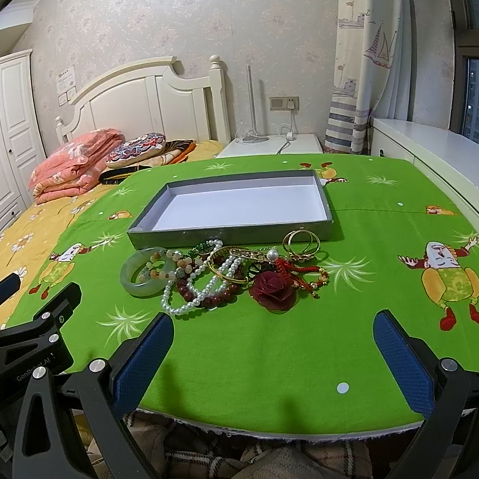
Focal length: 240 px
What width must the gripper clear to close on the red rose @ [271, 292]?
4.8 cm

What distance is the green cloth @ [240, 365] from the camera at?
19.3 cm

Who's farther from the camera here, the shallow grey box @ [243, 208] or the white nightstand @ [306, 143]?
The white nightstand

